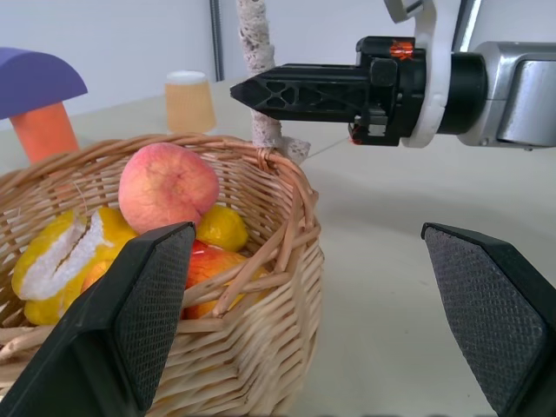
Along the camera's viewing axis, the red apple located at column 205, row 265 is 20.1 centimetres out.
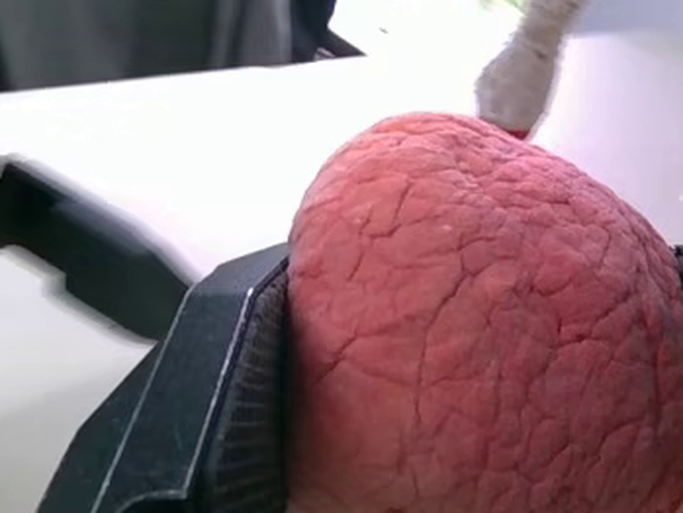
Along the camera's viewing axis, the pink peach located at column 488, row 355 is 7.7 centimetres out.
